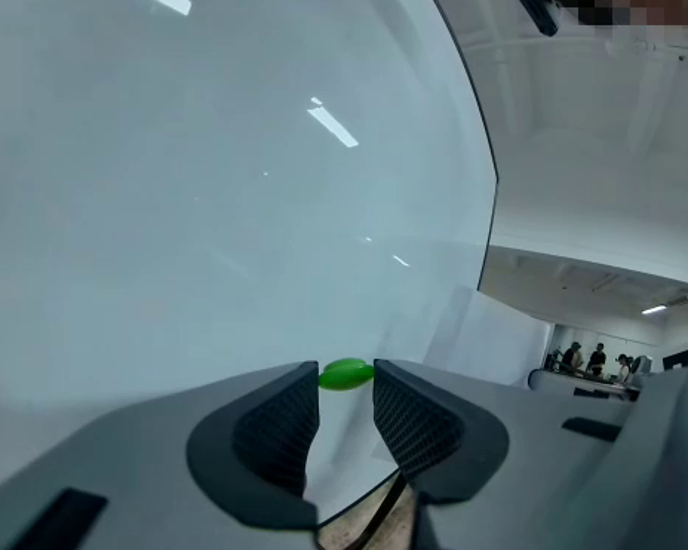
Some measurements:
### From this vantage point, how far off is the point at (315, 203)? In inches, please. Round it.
6 inches

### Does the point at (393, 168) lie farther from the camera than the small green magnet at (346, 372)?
Yes

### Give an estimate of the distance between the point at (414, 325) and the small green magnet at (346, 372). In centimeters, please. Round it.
22 centimeters

